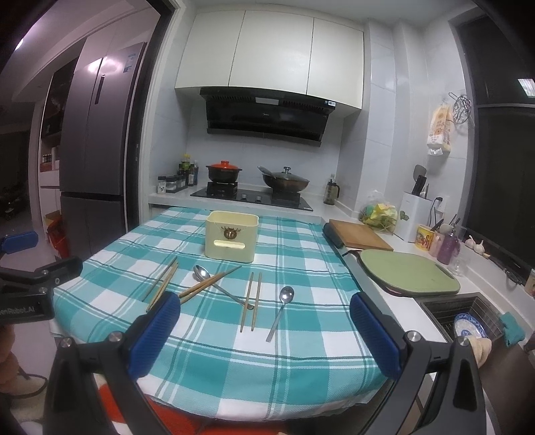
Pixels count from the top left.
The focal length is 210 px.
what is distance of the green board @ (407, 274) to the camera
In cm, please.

The green board @ (407, 274) appears at a camera distance of 51.3 centimetres.

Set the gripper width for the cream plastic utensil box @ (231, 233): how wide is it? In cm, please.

The real-world width of the cream plastic utensil box @ (231, 233) is close to 15.7 centimetres.

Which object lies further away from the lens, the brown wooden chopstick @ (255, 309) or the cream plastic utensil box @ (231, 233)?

For the brown wooden chopstick @ (255, 309) versus the cream plastic utensil box @ (231, 233), the deeper object is the cream plastic utensil box.

